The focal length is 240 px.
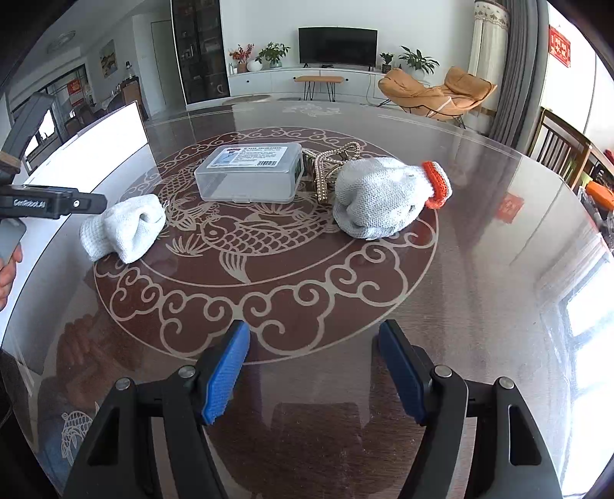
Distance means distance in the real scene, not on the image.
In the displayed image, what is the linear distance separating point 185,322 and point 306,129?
0.999ft

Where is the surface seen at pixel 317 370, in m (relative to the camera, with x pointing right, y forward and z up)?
(0.004, 0.113, -0.056)

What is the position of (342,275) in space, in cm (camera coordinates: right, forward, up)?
(2.1, 15.0, -0.8)

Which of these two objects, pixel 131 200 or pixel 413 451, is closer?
pixel 413 451

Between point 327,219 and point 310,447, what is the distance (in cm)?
15.5

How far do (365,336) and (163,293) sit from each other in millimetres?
137

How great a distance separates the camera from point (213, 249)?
0.546ft

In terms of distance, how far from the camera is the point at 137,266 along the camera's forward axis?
158 millimetres

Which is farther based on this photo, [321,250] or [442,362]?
[321,250]

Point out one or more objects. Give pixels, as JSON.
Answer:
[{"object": "clear box", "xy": [250, 177]}]

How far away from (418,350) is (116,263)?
23.5cm

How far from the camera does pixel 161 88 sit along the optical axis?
2843mm

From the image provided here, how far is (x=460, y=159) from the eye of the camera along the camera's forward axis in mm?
270

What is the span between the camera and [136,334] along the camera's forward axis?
0.401 feet

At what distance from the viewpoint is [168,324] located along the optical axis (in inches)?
5.05

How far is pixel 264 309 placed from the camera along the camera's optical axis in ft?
0.446

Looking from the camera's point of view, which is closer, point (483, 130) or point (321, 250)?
point (321, 250)

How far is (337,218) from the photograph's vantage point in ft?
0.573
